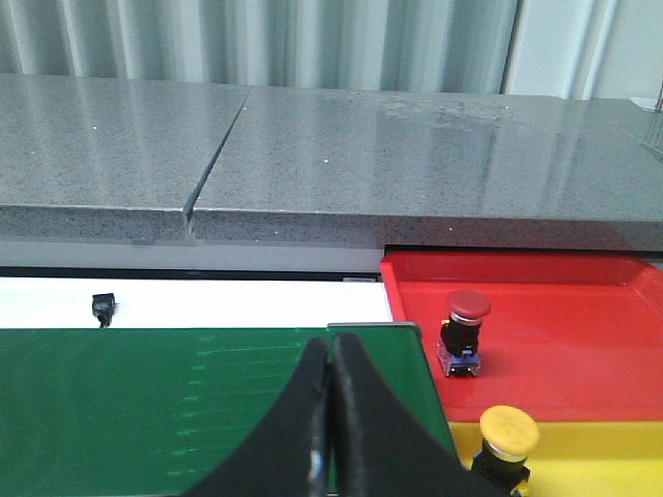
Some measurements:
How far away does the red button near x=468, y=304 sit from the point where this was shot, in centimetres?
45.2 centimetres

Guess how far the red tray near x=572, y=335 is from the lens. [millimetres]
536 millimetres

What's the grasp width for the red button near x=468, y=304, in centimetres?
3.5 centimetres

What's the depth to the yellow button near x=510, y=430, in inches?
13.1 inches

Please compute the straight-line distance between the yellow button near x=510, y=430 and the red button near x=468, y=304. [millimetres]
136 millimetres

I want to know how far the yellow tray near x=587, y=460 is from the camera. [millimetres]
402 millimetres

